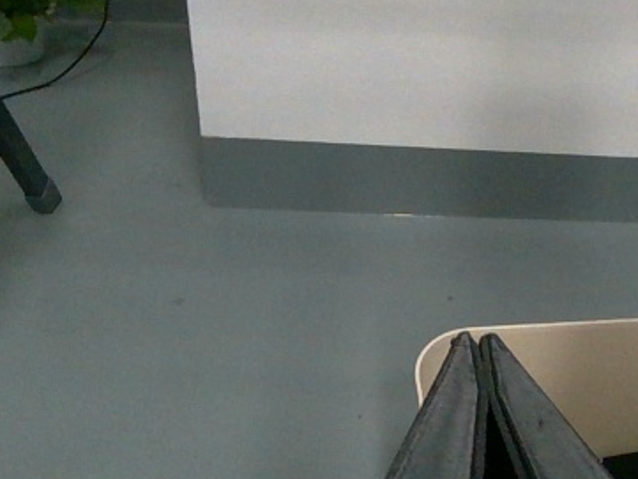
Relative to the camera, the spot at column 235, row 145 sits at a depth of 105 cm.
Measured in 3D, the distance from the spot at column 472, row 407 to the spot at column 235, row 145 is 99 cm.
The distance from the camera to the spot at column 410, row 474 is 7 cm.
Relative to the camera, the spot at column 218, row 200 sits at a depth of 110 cm.
